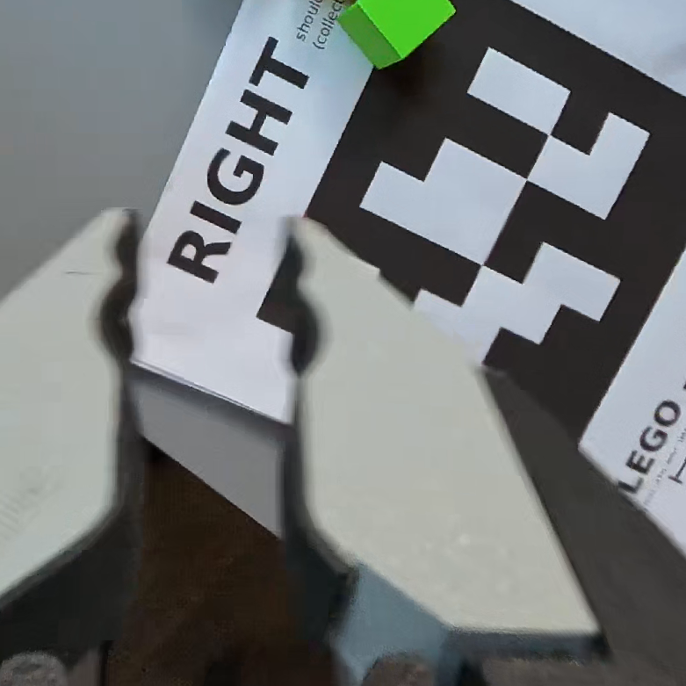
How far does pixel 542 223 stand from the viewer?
11.93 inches

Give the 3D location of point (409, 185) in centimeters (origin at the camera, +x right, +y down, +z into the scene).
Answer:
(2.3, -6.4, 28.4)

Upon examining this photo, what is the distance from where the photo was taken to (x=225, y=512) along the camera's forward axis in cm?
104.5

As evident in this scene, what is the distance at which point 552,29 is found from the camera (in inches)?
11.24

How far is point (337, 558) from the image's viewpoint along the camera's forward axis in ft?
0.239

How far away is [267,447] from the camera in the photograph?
29.4 cm

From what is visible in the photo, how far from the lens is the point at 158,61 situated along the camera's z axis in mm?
247

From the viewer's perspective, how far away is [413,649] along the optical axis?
70 mm

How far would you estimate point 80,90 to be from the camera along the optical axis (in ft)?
0.792

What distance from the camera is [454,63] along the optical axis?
27.8 centimetres
